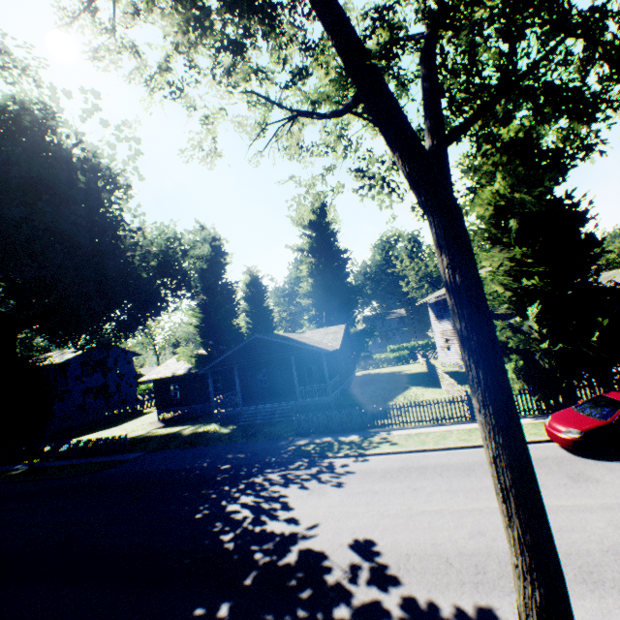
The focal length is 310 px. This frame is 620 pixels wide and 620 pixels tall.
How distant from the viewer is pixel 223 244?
3133 cm

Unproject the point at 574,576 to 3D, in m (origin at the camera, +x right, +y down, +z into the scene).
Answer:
(5.00, 5.04, 5.85)

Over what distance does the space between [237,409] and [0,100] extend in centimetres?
2565

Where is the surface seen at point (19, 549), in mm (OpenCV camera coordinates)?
(-9725, 8036, 10391)

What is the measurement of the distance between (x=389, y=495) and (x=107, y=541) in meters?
9.22

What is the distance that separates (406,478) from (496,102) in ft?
36.0

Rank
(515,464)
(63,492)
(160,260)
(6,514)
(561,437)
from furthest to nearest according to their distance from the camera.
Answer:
(160,260)
(63,492)
(6,514)
(561,437)
(515,464)

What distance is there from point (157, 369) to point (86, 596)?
29203mm

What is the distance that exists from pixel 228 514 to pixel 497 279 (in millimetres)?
15873

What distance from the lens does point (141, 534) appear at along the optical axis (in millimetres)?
10055

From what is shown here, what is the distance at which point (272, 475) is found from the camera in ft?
42.8

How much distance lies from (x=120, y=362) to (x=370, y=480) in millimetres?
45211

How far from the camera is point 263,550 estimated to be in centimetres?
818

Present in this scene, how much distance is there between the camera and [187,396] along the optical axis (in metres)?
32.1

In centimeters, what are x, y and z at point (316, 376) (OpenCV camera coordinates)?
(79, 834, 3897)

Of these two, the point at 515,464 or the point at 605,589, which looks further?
the point at 605,589

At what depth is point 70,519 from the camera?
12047mm

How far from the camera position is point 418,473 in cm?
1105

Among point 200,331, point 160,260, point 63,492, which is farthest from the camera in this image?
point 200,331

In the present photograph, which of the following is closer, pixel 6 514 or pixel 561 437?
pixel 561 437

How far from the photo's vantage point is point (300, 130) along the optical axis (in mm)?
9062

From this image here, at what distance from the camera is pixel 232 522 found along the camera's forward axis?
9.82m

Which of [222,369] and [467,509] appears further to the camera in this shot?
[222,369]
